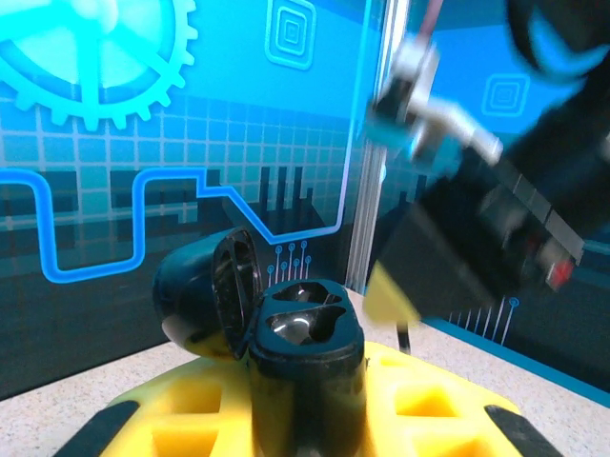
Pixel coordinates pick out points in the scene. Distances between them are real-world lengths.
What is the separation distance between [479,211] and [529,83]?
0.643 metres

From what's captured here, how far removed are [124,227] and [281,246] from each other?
32.1 cm

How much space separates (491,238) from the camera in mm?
164

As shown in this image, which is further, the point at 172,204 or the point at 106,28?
the point at 172,204

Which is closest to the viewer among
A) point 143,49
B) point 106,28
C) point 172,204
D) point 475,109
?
point 106,28

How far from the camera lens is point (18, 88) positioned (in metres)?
0.412

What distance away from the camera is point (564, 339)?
2.187 ft

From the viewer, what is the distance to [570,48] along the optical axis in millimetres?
150

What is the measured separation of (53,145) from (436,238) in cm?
47.2

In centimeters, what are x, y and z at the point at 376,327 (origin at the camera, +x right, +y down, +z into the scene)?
(14.5, 20.0, 74.7)

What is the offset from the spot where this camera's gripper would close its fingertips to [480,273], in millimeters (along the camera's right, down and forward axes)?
(78, -14, 73)

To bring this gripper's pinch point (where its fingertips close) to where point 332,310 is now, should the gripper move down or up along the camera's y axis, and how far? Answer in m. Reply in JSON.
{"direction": "up", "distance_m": 0.017}

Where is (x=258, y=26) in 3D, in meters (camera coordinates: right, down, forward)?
(-0.076, -0.333, 0.607)

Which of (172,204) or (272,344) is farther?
(172,204)

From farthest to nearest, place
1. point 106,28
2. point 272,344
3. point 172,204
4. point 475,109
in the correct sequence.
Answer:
point 475,109 > point 172,204 > point 106,28 > point 272,344

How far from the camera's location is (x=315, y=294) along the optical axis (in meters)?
0.090

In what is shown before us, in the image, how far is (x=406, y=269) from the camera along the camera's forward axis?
0.592 ft

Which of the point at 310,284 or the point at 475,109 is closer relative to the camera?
the point at 310,284

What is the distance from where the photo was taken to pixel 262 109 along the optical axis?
654mm

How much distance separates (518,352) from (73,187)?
32.21 inches

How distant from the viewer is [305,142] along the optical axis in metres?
0.746

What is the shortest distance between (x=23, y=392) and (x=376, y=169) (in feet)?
2.499

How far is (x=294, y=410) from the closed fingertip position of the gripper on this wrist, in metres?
0.036

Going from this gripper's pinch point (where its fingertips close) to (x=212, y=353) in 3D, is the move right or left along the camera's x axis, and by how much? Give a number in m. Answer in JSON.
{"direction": "left", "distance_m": 0.019}

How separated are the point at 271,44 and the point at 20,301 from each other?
21.05 inches

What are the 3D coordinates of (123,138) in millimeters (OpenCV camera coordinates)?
(-248, -122, 503)

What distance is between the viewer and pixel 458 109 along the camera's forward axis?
29.64 inches
